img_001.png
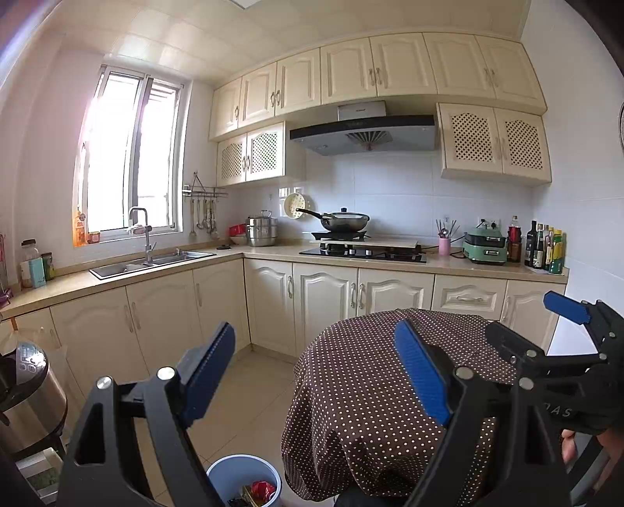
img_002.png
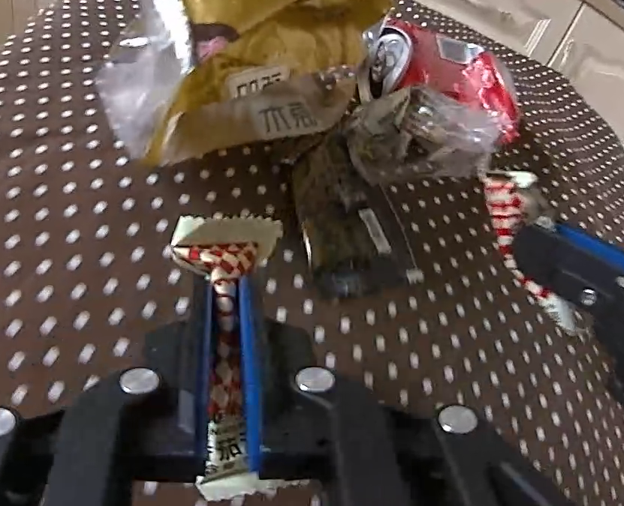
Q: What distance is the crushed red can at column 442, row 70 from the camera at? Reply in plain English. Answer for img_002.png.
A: The crushed red can at column 442, row 70 is at a depth of 0.9 feet.
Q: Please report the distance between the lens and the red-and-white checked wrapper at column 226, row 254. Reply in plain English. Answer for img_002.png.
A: The camera is separated from the red-and-white checked wrapper at column 226, row 254 by 0.4 feet.
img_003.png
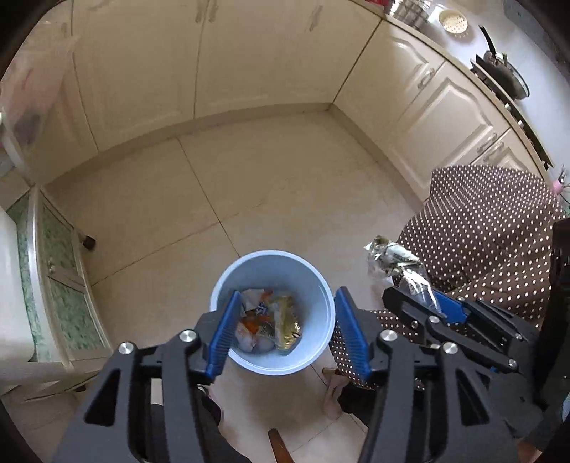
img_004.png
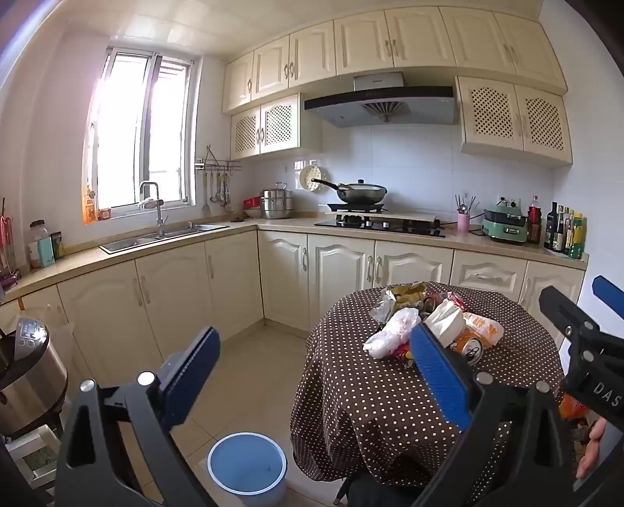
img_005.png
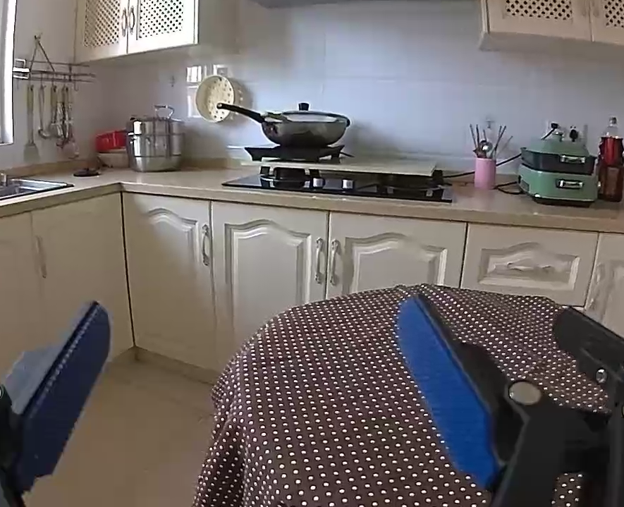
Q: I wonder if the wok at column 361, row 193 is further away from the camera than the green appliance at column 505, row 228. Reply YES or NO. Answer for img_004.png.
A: YES
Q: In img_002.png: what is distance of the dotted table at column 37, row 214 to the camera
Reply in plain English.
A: The dotted table at column 37, row 214 has a depth from the camera of 0.5 feet.
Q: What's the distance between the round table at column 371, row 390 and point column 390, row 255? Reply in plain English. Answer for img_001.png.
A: The estimated distance from point column 390, row 255 to the round table at column 371, row 390 is 3.6 feet.
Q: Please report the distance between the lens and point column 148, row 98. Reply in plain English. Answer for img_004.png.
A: From where the picture was taken, point column 148, row 98 is about 3.9 feet away.
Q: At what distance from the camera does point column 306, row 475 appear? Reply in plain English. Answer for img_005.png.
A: Relative to the camera, point column 306, row 475 sits at a depth of 1.2 feet.
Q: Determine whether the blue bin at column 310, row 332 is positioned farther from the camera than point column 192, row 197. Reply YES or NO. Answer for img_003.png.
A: NO
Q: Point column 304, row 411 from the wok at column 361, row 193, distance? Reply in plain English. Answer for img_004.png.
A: Point column 304, row 411 and the wok at column 361, row 193 sit about 4.1 feet from each other.
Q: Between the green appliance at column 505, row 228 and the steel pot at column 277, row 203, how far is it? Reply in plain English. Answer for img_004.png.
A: The green appliance at column 505, row 228 lies at a distance from the steel pot at column 277, row 203 of about 5.2 feet.
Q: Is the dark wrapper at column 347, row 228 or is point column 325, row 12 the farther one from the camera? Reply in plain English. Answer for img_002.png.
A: Of the dark wrapper at column 347, row 228 and point column 325, row 12, the one farther from the camera is the dark wrapper at column 347, row 228.
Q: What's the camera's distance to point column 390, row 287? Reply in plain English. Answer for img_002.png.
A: The range from the camera to point column 390, row 287 is 0.6 feet.
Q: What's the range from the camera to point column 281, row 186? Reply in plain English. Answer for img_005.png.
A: The distance between the lens and point column 281, row 186 is 4.7 feet.
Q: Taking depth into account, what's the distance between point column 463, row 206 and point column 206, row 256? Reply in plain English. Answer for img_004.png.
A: The segment joining point column 463, row 206 and point column 206, row 256 has a length of 5.3 feet.
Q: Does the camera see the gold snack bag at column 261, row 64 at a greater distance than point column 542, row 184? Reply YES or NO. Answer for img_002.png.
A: NO
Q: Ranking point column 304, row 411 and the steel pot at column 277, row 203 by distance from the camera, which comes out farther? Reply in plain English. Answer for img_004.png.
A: For point column 304, row 411 versus the steel pot at column 277, row 203, the deeper object is the steel pot at column 277, row 203.
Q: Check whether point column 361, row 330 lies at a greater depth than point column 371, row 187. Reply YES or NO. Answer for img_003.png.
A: NO
